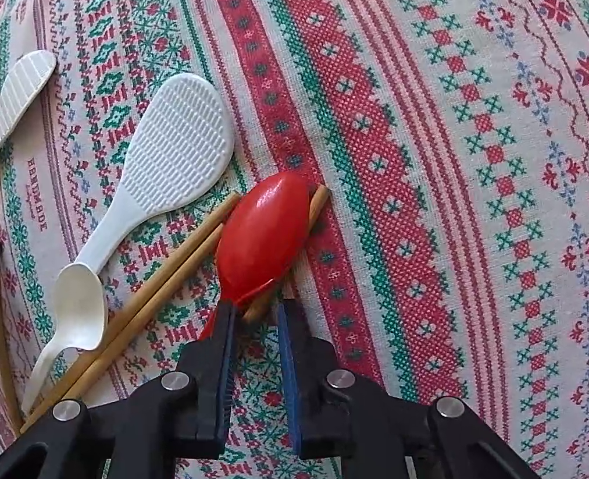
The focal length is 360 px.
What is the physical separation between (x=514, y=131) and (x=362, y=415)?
0.10 m

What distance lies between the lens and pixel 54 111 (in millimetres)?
147

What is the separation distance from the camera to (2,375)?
0.18 metres

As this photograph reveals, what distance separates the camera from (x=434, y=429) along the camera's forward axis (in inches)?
2.65

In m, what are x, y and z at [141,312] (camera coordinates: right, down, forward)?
(-0.064, 0.032, 0.140)

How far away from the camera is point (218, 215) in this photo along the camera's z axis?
0.423ft

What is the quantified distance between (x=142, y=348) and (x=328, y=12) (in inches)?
6.37

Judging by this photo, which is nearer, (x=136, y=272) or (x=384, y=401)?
(x=384, y=401)

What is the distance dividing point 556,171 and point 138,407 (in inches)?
5.78

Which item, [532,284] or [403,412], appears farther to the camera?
[532,284]

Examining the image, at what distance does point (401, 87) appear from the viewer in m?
0.11

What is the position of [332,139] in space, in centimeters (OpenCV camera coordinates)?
(1.4, -3.4, 12.0)

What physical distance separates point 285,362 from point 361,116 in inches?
3.28

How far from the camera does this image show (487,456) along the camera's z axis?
0.06 m

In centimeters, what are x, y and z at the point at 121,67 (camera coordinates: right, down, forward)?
(-7.8, -7.8, 13.5)

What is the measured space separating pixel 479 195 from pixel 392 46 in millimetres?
60

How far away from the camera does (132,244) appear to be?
0.465 feet

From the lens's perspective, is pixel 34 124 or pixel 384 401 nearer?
pixel 384 401

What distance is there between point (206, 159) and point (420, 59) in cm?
8.7

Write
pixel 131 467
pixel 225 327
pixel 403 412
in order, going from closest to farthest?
pixel 131 467 → pixel 403 412 → pixel 225 327

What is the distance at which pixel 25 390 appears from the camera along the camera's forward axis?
0.567 feet

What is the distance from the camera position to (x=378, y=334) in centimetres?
12.3

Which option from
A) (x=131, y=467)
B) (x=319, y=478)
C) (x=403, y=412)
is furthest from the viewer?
(x=319, y=478)
